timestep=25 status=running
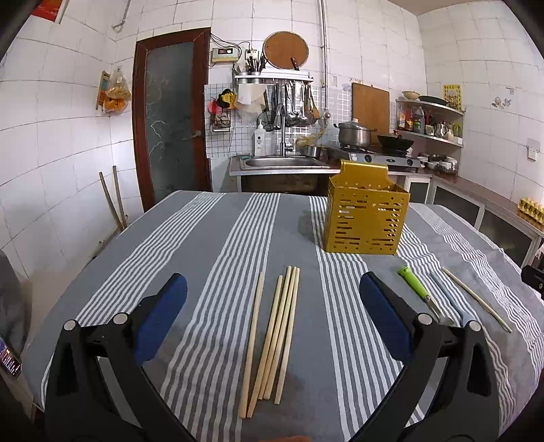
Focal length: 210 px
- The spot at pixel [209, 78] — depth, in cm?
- The spot at pixel [209, 78] has a depth from the camera of 129.5 cm.
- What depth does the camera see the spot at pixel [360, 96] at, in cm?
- The spot at pixel [360, 96] appears at a camera distance of 150.4 cm.
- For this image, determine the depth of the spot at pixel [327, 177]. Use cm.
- The distance from the camera to the spot at pixel [327, 177] is 123.5 cm.
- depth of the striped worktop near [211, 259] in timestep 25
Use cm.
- Looking through the camera, the striped worktop near [211, 259] in timestep 25 is about 35.9 cm away.
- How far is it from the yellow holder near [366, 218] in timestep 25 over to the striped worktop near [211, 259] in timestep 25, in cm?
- From the yellow holder near [366, 218] in timestep 25 to the striped worktop near [211, 259] in timestep 25 it is 28.6 cm.
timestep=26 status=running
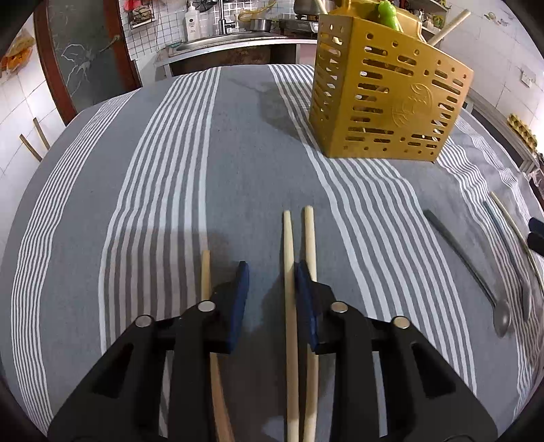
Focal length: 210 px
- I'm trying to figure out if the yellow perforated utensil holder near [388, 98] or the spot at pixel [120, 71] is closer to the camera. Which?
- Measured from the camera, the closer of the yellow perforated utensil holder near [388, 98] and the spot at pixel [120, 71] is the yellow perforated utensil holder near [388, 98].
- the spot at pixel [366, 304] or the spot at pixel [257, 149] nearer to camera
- Looking at the spot at pixel [366, 304] and the spot at pixel [257, 149], the camera sits closer to the spot at pixel [366, 304].
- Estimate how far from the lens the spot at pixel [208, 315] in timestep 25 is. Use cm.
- The camera is separated from the spot at pixel [208, 315] in timestep 25 by 24.4 cm.
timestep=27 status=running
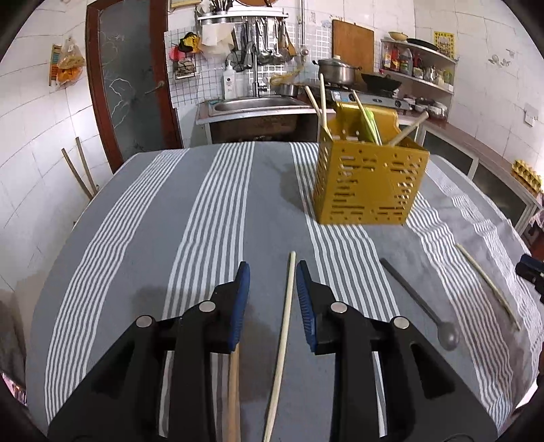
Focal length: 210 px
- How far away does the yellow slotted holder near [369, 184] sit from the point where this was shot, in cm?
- Relative to the camera, the yellow slotted holder near [369, 184] sits at a depth of 25.6 cm.
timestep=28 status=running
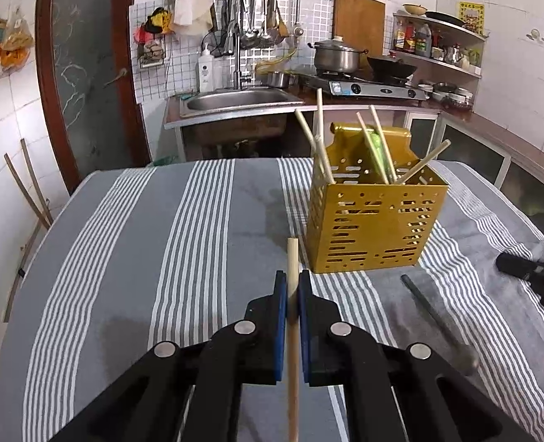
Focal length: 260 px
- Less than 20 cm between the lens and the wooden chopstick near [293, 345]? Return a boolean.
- True
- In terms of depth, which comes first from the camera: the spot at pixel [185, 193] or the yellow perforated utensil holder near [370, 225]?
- Of the yellow perforated utensil holder near [370, 225] and the spot at pixel [185, 193], the one nearer the lens is the yellow perforated utensil holder near [370, 225].
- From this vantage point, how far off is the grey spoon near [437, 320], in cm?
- The z-distance from the camera to the grey spoon near [437, 320] is 24.4 cm.
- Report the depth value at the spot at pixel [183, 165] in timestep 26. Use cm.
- In camera coordinates, the spot at pixel [183, 165] in timestep 26 has a depth of 17.3 cm.
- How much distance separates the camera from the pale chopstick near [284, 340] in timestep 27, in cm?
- The range from the camera to the pale chopstick near [284, 340] in timestep 27 is 17.6 cm.
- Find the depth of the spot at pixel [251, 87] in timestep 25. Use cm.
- The spot at pixel [251, 87] in timestep 25 sits 125.6 cm from the camera.
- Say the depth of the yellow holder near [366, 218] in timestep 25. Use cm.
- The yellow holder near [366, 218] in timestep 25 has a depth from the camera of 35.2 cm.
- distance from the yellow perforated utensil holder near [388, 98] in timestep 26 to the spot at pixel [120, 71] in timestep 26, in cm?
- In the real scene, the yellow perforated utensil holder near [388, 98] in timestep 26 and the spot at pixel [120, 71] in timestep 26 are separated by 147.7 cm, point to point.
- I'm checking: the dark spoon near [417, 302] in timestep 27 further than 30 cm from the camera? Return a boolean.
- False
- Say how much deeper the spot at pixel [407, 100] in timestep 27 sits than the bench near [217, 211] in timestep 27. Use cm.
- Seen from the camera, the spot at pixel [407, 100] in timestep 27 lies further off than the bench near [217, 211] in timestep 27 by about 110.8 cm.
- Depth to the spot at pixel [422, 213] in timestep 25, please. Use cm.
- The camera is separated from the spot at pixel [422, 213] in timestep 25 by 54.8 cm.
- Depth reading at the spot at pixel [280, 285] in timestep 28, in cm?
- The spot at pixel [280, 285] in timestep 28 sits 10.8 cm from the camera.
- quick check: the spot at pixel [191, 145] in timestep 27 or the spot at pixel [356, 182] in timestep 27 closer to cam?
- Of the spot at pixel [191, 145] in timestep 27 and the spot at pixel [356, 182] in timestep 27, the one in front from the camera's view is the spot at pixel [356, 182] in timestep 27.
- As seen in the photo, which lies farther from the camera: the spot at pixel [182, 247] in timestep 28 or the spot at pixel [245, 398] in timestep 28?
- Ranking the spot at pixel [182, 247] in timestep 28 and the spot at pixel [245, 398] in timestep 28 by depth, the farther comes out as the spot at pixel [182, 247] in timestep 28.
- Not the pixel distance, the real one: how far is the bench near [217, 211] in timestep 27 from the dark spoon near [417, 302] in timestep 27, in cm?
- The bench near [217, 211] in timestep 27 and the dark spoon near [417, 302] in timestep 27 are 31.0 cm apart.
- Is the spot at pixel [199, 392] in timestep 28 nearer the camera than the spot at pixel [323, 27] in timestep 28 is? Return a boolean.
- True
